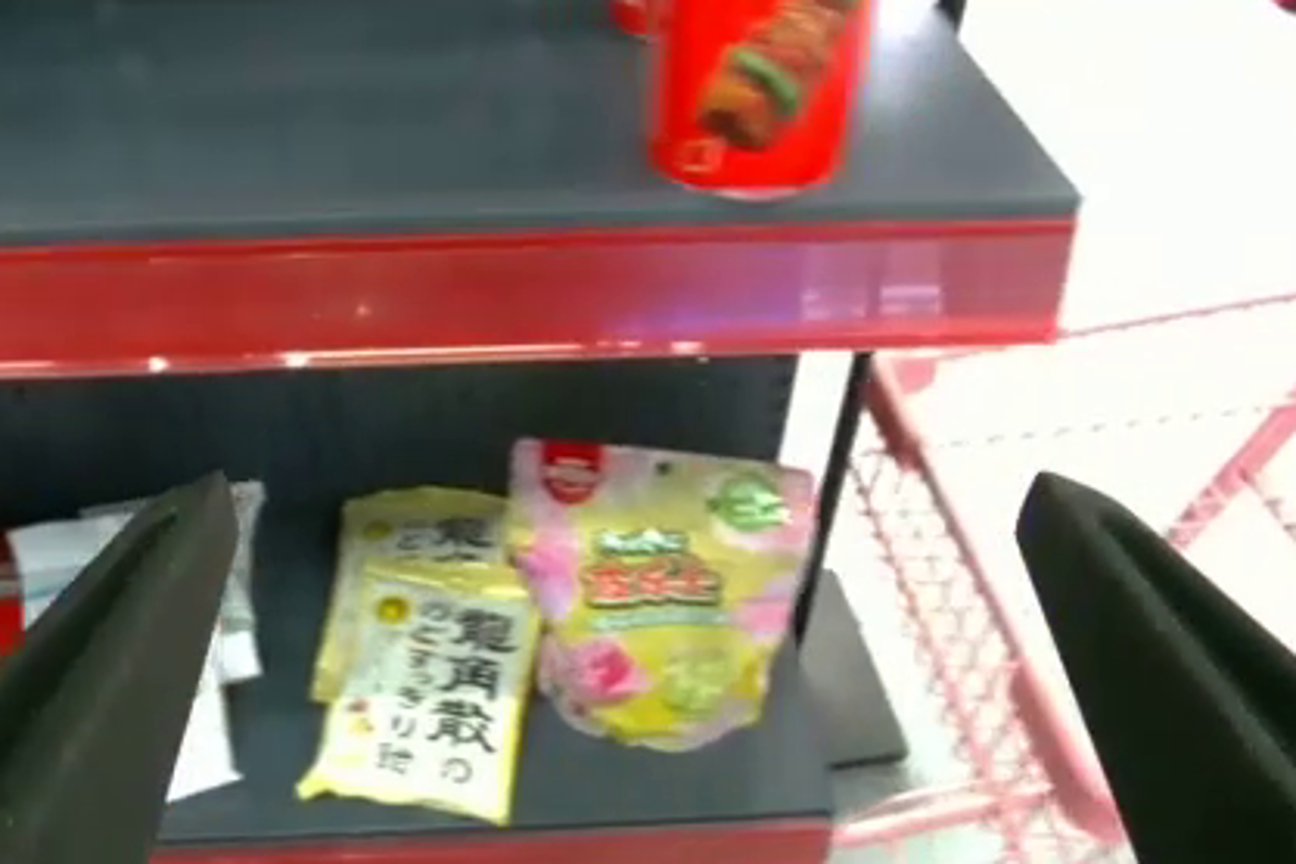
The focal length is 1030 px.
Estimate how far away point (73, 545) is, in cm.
72.5
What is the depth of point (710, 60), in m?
0.305
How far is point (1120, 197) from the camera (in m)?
2.299
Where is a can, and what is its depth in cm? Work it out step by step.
Position in the image: (766, 45)
Edges: (655, 87), (857, 93)
Apparent size = sqrt((857 - 655)**2 + (93 - 87)**2) = 202 px
Actual size ~ 6.2 cm
Depth = focal length * actual size / apparent size = 1030 * 6.2 / 202 = 31.6 cm
